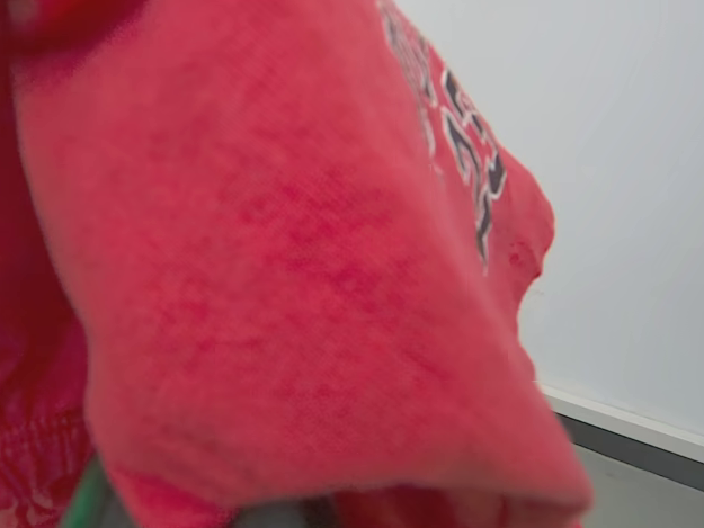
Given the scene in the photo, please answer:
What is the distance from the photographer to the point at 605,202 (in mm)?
636

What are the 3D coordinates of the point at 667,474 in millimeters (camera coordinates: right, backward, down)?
(344, -713, 236)

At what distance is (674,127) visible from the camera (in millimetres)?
574

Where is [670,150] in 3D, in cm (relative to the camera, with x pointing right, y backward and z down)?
(28.6, -58.5, -10.6)

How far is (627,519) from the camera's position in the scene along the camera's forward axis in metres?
0.663

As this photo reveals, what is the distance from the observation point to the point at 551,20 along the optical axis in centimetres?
57.3

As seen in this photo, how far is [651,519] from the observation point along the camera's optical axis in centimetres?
66.3

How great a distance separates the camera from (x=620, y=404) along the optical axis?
740 millimetres

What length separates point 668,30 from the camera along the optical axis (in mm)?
537

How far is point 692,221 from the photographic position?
60.7cm

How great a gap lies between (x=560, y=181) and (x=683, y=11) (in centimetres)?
18.3

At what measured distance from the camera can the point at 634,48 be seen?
0.556m

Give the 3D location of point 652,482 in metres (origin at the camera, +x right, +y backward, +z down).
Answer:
(0.325, -0.704, 0.243)
